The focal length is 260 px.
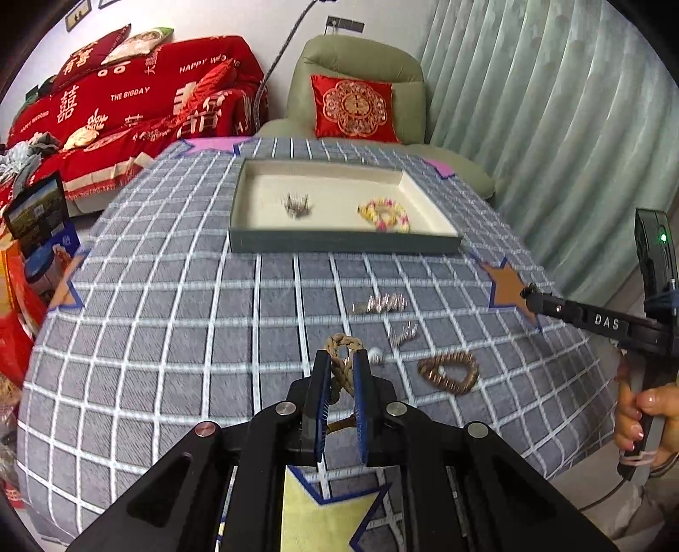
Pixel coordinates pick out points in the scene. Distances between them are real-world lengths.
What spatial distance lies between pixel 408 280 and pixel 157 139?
3.749 feet

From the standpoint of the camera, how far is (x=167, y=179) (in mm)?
353

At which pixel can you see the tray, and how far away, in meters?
[340, 244], 0.285 meters

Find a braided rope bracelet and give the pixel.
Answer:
(343, 356)

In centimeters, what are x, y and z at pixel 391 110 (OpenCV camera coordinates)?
(25.2, -92.3, 109.4)

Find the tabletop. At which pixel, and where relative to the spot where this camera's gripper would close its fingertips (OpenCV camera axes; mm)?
(170,318), offset (-153, -10, 66)

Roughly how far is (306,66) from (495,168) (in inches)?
42.22

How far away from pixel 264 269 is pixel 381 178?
312mm

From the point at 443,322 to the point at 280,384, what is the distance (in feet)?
0.567

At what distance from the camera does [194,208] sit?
30.8cm

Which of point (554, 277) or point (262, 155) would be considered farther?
point (554, 277)

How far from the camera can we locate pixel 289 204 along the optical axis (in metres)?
0.323

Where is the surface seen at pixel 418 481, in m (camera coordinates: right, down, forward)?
(0.017, 0.042, 0.045)

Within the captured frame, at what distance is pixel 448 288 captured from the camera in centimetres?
29.6

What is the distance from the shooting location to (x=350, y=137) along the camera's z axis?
1027 mm

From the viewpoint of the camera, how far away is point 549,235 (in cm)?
70.5

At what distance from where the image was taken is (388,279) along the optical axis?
284mm

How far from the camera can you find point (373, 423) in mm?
70

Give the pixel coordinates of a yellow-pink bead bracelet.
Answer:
(384, 214)

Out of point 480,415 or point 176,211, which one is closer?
point 480,415

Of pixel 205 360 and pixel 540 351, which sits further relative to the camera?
pixel 540 351
